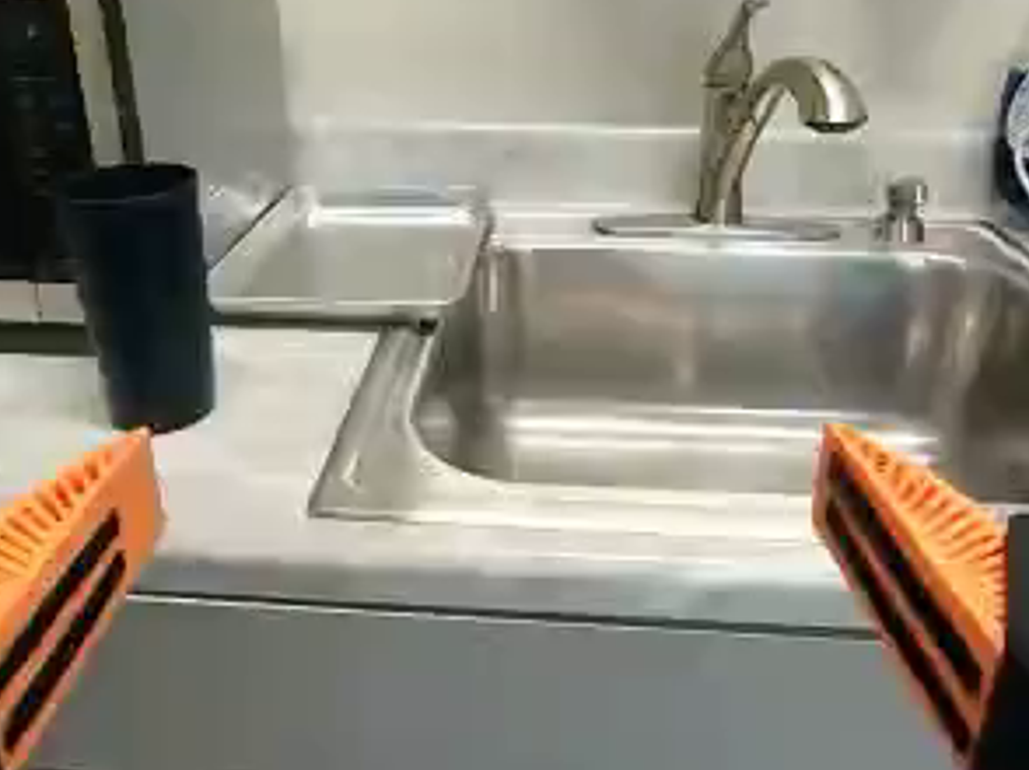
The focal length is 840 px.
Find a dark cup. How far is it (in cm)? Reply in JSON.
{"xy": [138, 306], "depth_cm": 53.3}
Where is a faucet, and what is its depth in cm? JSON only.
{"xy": [736, 127], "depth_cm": 82.2}
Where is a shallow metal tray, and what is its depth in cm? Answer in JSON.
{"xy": [344, 264], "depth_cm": 81.1}
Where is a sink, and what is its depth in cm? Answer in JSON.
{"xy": [799, 383], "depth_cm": 88.8}
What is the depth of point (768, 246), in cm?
86.5
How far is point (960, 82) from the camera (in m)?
0.93
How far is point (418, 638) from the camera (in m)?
0.47
